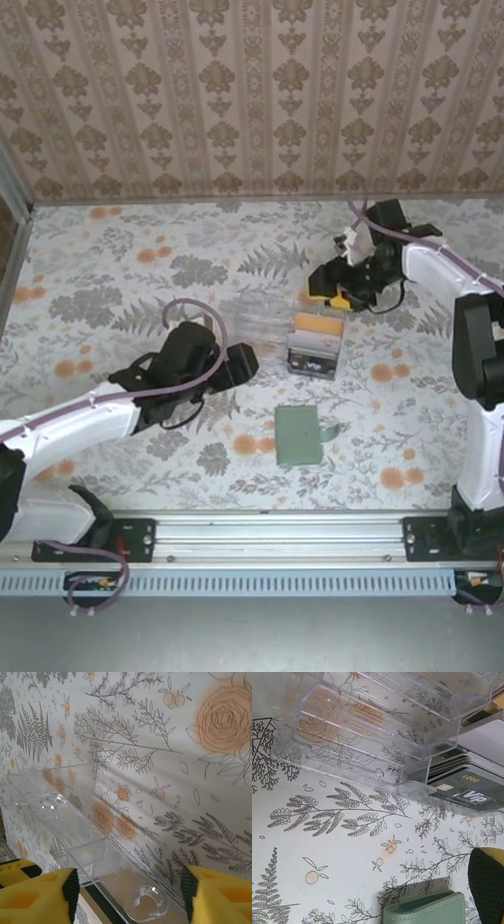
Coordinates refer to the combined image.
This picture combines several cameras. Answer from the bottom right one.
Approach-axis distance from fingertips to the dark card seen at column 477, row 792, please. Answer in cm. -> roughly 10.9 cm
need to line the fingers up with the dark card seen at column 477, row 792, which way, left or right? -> right
